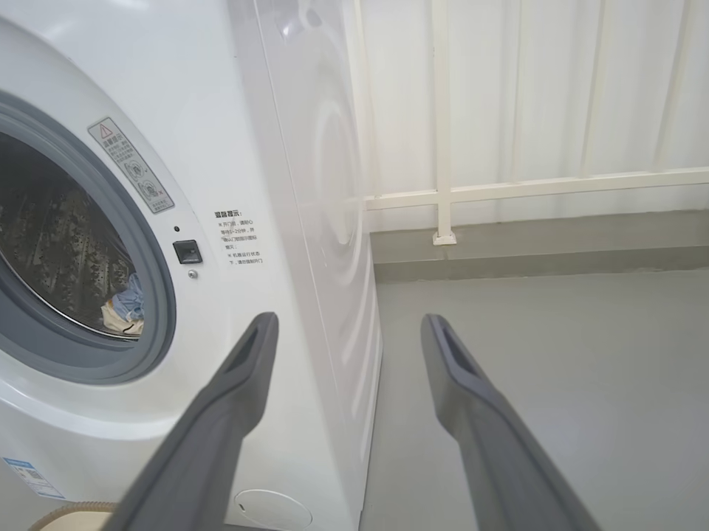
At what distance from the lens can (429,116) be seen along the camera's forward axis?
3.677 feet

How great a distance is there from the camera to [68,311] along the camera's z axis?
505mm

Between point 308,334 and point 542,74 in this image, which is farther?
point 542,74

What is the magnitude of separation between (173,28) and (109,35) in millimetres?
47

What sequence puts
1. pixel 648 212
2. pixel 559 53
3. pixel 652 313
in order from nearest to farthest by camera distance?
pixel 652 313, pixel 559 53, pixel 648 212

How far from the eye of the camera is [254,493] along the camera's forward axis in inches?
17.67

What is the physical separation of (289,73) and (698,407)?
82.8cm

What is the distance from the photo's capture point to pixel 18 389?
452mm

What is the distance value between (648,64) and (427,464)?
3.784ft

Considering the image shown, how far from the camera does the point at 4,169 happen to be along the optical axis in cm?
46.9

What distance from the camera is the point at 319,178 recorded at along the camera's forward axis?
0.394 meters

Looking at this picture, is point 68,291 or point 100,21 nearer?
point 100,21

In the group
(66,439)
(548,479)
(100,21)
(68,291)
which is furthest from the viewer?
(68,291)

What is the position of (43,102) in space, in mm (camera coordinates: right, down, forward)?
(-246, -130, 277)

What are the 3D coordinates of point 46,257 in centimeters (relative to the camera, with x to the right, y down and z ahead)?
(-53.6, -1.5, 59.7)

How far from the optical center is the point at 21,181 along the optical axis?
53.8 centimetres

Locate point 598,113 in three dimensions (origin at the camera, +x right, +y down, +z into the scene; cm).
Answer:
(68.0, -42.5, 106.0)

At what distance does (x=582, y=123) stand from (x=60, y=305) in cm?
130.8

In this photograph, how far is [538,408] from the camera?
0.664 metres

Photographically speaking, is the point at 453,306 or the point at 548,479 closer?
the point at 548,479

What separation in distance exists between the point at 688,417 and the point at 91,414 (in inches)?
36.95

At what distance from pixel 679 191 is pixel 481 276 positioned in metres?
0.702

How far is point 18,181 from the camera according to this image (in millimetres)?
526
